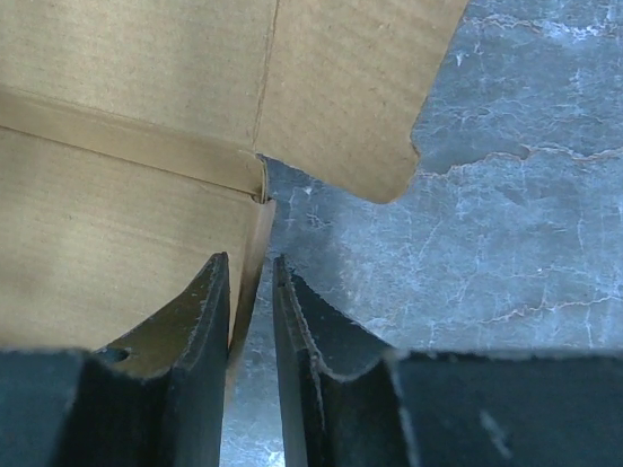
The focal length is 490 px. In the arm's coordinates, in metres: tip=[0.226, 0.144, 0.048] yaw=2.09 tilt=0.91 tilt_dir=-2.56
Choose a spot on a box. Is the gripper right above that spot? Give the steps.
Box: at (101, 68)
Going straight down, the gripper lands at: (256, 256)
Offset right in the picture ≈ -0.043 m
Offset up in the picture ≈ 0.057 m
Picture right, in the arm's axes = (cos(yaw), sin(yaw)) = (cos(2.09), sin(2.09)) = (-0.496, 0.868)
Picture up, in the arm's axes = (-sin(yaw), cos(yaw)) = (-0.868, -0.496)
Move = offset right × picture right + offset up × picture up = -0.043 × (-0.496, 0.868) + 0.057 × (-0.868, -0.496) = (-0.028, -0.066) m
New position = tip + move = (0.226, 0.144) + (-0.028, -0.066) = (0.198, 0.078) m
Distance to move = √((-0.028)² + (-0.066)²) = 0.072 m
Lined up (within 0.02 m)? 0.072 ≥ 0.02, so no
